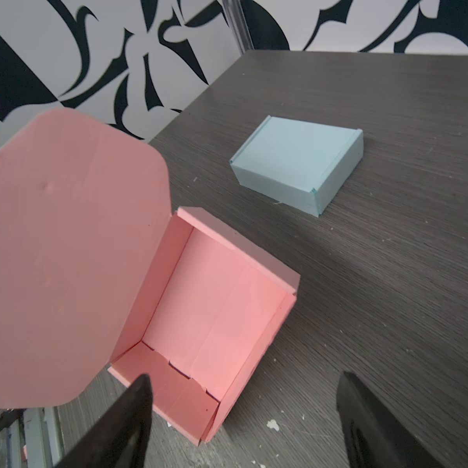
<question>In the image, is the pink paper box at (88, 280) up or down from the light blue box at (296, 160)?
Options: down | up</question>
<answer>down</answer>
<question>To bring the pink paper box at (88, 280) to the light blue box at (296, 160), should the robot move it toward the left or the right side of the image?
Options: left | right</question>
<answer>right</answer>
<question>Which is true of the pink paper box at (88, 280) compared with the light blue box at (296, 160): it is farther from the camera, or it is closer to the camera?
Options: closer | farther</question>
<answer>closer</answer>
